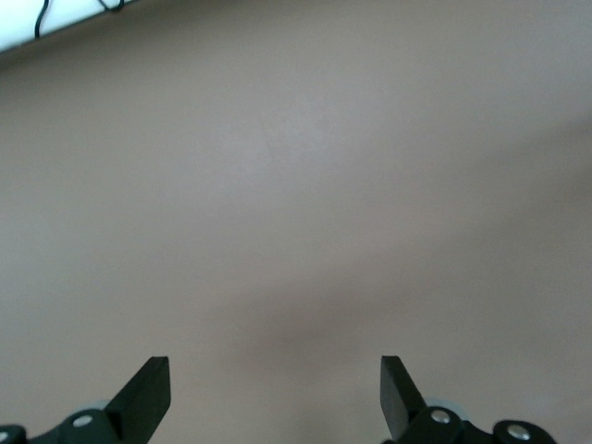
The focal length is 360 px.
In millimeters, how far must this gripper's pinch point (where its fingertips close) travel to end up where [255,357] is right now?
528

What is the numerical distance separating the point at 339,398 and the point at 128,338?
404mm

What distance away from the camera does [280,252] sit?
0.635 metres

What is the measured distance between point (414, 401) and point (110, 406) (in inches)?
3.95

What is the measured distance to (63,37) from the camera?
1.952 ft

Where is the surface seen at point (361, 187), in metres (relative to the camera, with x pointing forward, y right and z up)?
(0.622, 0.108, 0.067)

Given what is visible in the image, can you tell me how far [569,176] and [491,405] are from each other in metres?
0.439

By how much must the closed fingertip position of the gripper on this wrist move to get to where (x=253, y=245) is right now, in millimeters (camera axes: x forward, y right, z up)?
(470, -69, 28)

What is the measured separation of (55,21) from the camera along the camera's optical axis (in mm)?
580

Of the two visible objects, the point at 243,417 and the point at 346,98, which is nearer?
the point at 346,98

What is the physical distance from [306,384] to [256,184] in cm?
37.7

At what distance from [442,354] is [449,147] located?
1.225ft

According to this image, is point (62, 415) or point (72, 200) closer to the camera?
point (72, 200)

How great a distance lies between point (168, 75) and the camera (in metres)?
0.601

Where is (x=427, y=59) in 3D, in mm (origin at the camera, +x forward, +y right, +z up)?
(598, 217, 280)

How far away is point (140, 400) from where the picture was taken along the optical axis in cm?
12.3

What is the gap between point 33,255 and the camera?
0.636 metres

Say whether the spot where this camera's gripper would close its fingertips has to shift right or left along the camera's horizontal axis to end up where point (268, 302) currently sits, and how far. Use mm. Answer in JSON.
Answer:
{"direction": "left", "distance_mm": 44}

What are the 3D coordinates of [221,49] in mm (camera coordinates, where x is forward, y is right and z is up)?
(597, -129, 296)

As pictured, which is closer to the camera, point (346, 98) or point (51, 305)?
point (346, 98)

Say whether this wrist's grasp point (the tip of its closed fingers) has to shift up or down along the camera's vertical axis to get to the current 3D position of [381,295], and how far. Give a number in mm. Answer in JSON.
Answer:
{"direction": "down", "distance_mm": 62}

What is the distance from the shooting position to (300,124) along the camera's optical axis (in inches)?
24.04

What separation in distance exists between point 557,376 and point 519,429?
739 millimetres

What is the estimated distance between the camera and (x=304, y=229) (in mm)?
631

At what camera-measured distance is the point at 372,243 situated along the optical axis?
0.633 metres
